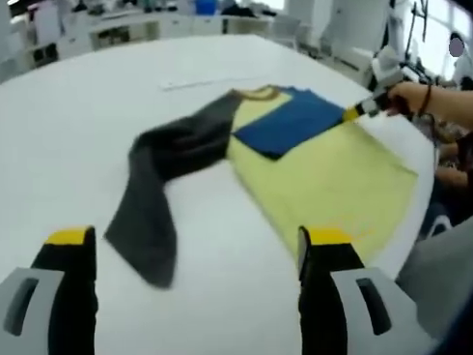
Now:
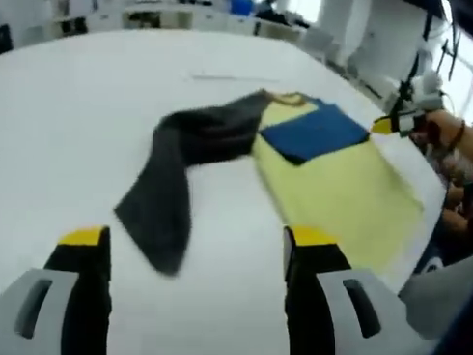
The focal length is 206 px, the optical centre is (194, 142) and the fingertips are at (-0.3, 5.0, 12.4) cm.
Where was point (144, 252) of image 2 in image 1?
[136, 268]
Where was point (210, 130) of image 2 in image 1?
[182, 141]
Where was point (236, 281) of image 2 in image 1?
[228, 283]
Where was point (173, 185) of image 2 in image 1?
[153, 203]
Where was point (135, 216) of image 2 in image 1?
[123, 237]
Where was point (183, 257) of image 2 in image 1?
[174, 269]
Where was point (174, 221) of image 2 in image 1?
[160, 237]
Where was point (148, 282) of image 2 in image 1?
[142, 296]
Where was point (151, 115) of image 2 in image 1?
[124, 135]
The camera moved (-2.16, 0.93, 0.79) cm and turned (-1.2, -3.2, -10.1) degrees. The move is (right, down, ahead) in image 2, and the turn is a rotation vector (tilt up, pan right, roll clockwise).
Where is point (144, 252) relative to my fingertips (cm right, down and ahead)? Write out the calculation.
Same point in image 1: (136, 268)
Lens distortion: too large to triangulate
Depth by eye ≈ 17.0 cm
Right of the camera ≈ -4.7 cm
Down from the camera ≈ 10.4 cm
From the fingertips = (right, down, depth) - fingertips = (-4.7, 10.4, 17.0) - (-0.3, 5.0, 12.4) = (-4.4, 5.4, 4.6) cm
Between the fingers? no
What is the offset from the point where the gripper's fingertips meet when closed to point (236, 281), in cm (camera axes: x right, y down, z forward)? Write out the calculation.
Same point in image 1: (228, 283)
Lens distortion: too large to triangulate
Depth by eye ≈ 15.7 cm
Right of the camera ≈ 3.9 cm
Down from the camera ≈ 12.9 cm
From the fingertips = (right, down, depth) - fingertips = (3.9, 12.9, 15.7) - (-0.3, 5.0, 12.4) = (4.2, 7.9, 3.3) cm
Between the fingers? no
